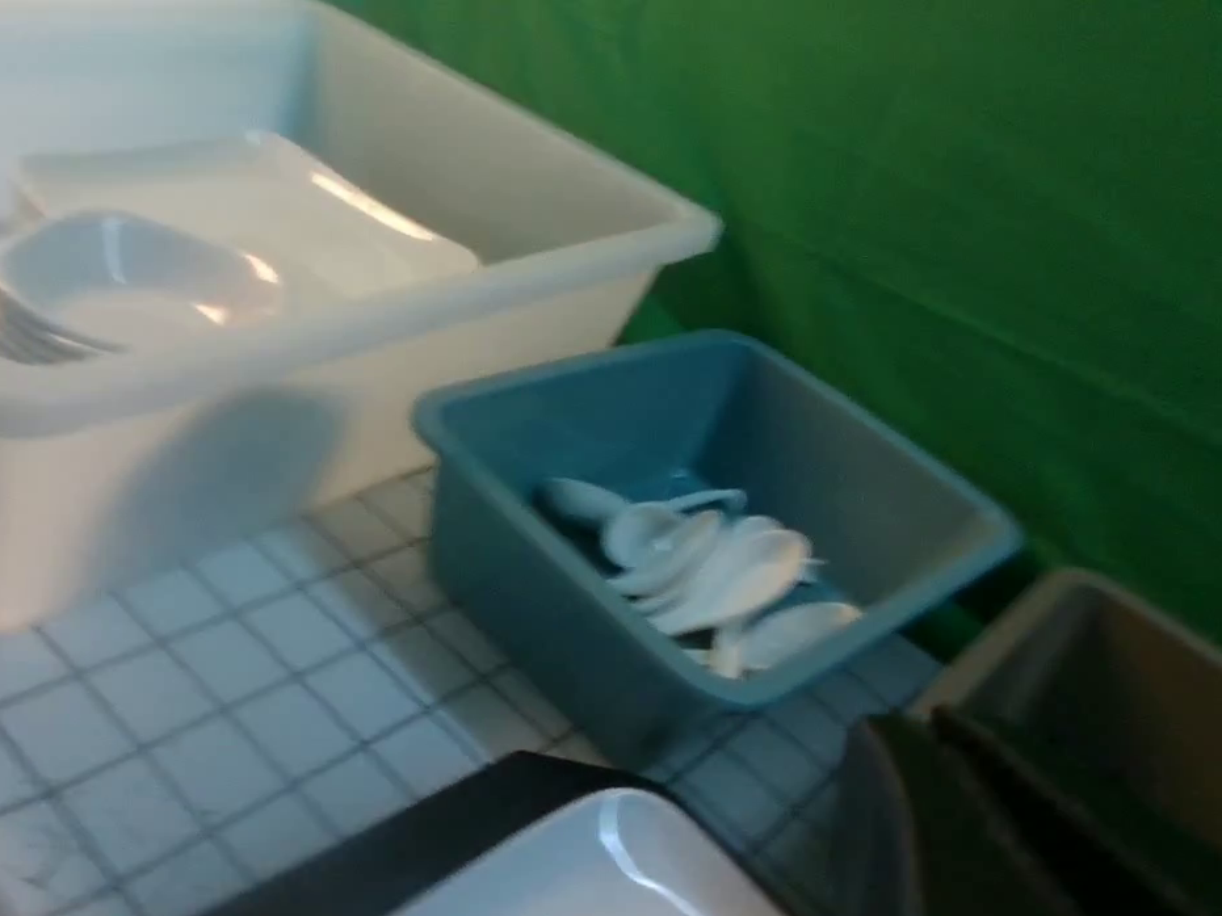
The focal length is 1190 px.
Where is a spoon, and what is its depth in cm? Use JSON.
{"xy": [758, 562], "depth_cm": 64.3}
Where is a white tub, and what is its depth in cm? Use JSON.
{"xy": [40, 477], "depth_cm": 44.4}
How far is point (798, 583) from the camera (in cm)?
70.2
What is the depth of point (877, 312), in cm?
70.2
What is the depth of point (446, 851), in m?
0.441
